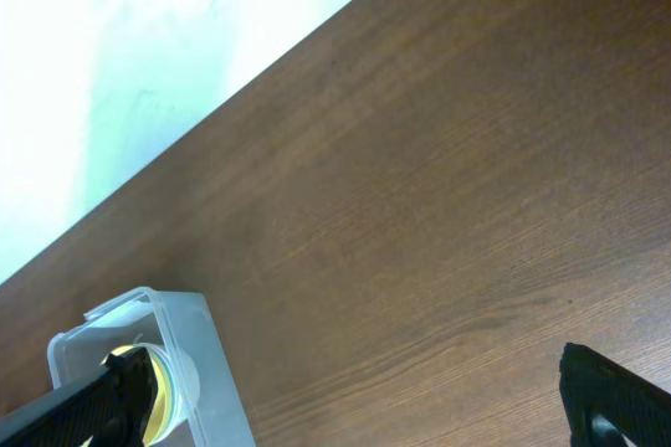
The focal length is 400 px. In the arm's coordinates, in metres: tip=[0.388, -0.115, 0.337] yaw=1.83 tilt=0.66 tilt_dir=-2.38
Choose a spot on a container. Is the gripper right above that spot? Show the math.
Container: at (168, 333)
Going straight down, the gripper lands at: (467, 300)
Offset right in the picture ≈ -0.302 m
Offset up in the picture ≈ -0.040 m
Picture right, in the arm's axes = (cos(yaw), sin(yaw)) = (cos(1.83), sin(1.83)) = (-0.256, 0.967)
Picture up, in the arm's axes = (-sin(yaw), cos(yaw)) = (-0.967, -0.256)
Move = offset right × picture right + offset up × picture up = -0.302 × (-0.256, 0.967) + (-0.040) × (-0.967, -0.256) = (0.116, -0.282) m
New position = tip + move = (0.388, -0.115) + (0.116, -0.282) = (0.504, -0.397) m
Distance to move = √(0.116² + (-0.282)²) = 0.305 m
Lined up (within 0.02 m)? 0.305 ≥ 0.02, so no
